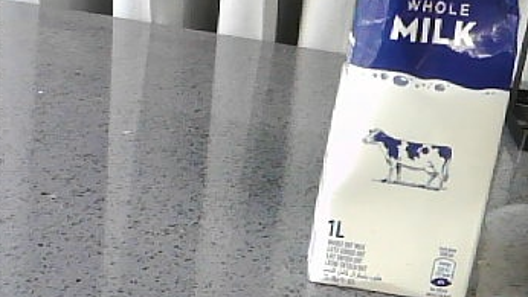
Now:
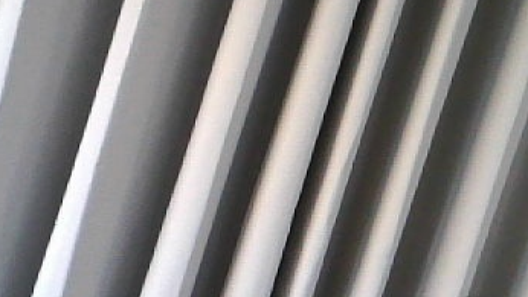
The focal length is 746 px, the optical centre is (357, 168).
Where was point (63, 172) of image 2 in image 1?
out of view
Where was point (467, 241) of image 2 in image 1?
out of view
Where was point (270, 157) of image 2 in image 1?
out of view
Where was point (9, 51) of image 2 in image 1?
out of view
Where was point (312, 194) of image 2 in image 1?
out of view
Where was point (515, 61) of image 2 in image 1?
out of view
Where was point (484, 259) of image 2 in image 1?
out of view
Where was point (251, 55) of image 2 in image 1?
out of view
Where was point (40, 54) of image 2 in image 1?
out of view
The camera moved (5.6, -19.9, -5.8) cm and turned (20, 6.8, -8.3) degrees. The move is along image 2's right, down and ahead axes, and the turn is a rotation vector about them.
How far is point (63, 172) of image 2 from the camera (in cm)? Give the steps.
Same point in image 1: out of view, so can't triangulate
Depth by eye ≈ 84.6 cm
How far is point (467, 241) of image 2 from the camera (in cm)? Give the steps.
Same point in image 1: out of view, so can't triangulate
Depth by eye ≈ 81.1 cm
